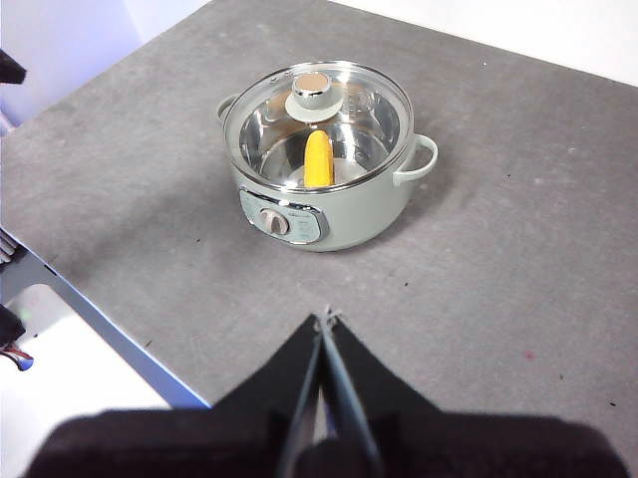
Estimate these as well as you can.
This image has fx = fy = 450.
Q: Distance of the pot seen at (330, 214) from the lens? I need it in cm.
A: 51.9 centimetres
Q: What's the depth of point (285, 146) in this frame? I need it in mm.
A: 650 millimetres
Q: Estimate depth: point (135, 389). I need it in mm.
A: 520 millimetres
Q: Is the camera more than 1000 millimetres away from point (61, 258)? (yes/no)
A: no
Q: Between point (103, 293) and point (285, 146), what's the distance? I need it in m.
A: 0.319 metres
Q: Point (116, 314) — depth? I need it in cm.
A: 58.1 centimetres
